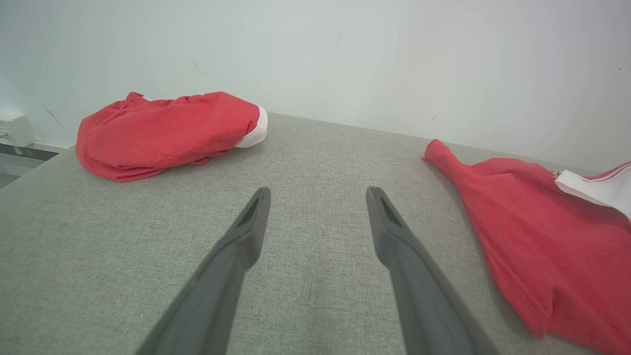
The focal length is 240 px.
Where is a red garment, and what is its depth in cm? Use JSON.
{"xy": [167, 133], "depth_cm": 23.6}
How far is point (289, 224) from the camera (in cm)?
21.2
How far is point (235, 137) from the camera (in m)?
0.245
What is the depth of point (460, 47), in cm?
50.0
